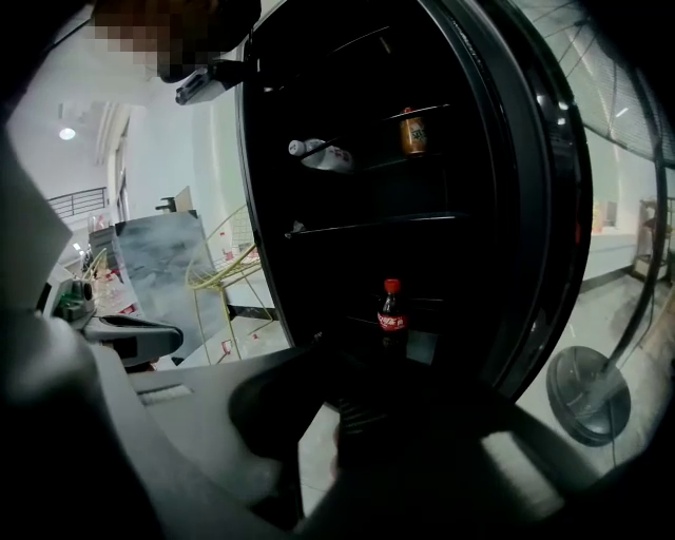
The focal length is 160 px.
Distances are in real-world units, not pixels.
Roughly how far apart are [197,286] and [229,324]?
16.6 centimetres

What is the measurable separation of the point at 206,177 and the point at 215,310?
3.028ft

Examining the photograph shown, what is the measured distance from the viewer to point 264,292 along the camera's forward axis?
89.4cm

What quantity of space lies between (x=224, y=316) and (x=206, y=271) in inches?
13.31

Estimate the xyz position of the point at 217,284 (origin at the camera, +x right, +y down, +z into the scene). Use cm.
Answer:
(-38.4, 5.4, 46.2)

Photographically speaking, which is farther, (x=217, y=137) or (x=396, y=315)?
(x=217, y=137)

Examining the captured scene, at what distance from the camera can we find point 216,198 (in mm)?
935

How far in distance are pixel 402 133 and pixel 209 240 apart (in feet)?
3.842

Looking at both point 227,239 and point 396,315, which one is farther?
point 227,239

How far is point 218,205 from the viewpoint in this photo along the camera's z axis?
3.132ft

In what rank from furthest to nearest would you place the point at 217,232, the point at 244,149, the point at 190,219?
the point at 217,232 → the point at 190,219 → the point at 244,149

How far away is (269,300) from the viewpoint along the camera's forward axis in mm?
903

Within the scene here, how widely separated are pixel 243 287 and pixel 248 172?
867 mm

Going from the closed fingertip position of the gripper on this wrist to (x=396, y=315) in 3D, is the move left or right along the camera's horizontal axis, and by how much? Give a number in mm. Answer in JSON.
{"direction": "right", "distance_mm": 125}

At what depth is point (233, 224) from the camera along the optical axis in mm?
1058

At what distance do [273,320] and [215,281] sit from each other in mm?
624

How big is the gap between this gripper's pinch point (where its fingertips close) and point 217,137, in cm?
155.5

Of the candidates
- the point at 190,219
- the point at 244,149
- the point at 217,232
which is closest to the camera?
the point at 244,149

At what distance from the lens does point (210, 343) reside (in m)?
0.784

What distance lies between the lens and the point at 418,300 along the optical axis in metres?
0.447

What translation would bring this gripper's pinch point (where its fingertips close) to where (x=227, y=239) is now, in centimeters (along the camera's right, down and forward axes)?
(-73.0, -24.9, 87.6)

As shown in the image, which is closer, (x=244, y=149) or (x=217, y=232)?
(x=244, y=149)

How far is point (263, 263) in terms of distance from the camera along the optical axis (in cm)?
30.1

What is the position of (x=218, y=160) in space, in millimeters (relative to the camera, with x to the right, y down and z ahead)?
(-858, -808, 907)

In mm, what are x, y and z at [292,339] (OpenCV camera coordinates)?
(-93, 164, 342)

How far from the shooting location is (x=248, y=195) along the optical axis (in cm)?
25.9
